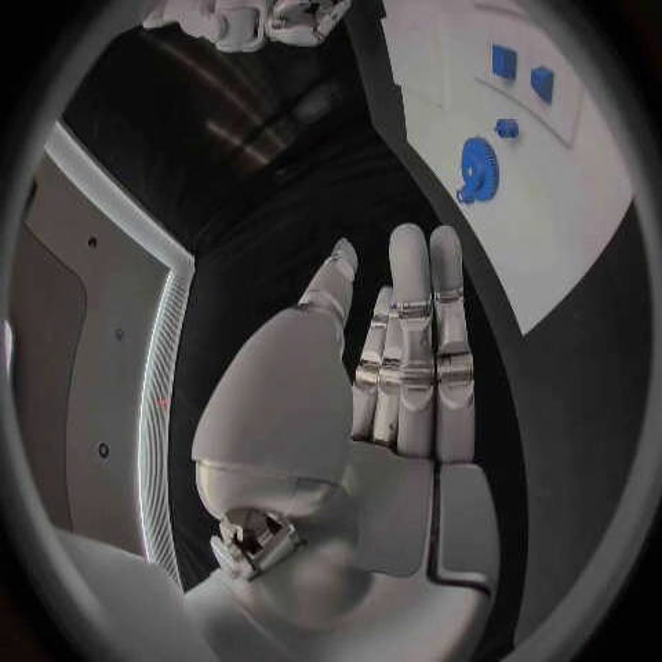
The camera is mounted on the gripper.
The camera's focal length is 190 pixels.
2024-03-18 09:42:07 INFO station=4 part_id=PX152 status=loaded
In this picture, how far from the camera is the point at (167, 291)? I need it in inches.
Answer:
approximately 46.2 inches
Tell me by how much the point at (211, 356) is farther from the camera than the spot at (479, 170). I need it in inches.
Answer:
approximately 36.7 inches
Let me know the depth of the point at (400, 167). I need it in inches.
Answer:
approximately 33.6 inches
If I'm looking through this camera, how far away is the point at (237, 217)? I need it in inches.
Answer:
approximately 50.2 inches
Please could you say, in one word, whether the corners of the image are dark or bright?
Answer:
Dark
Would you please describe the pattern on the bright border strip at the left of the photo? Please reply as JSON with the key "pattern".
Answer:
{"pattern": "fine parallel lines"}
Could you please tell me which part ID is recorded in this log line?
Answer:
The recorded part ID is PX152.
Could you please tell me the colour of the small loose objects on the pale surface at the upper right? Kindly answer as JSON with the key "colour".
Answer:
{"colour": "blue"}
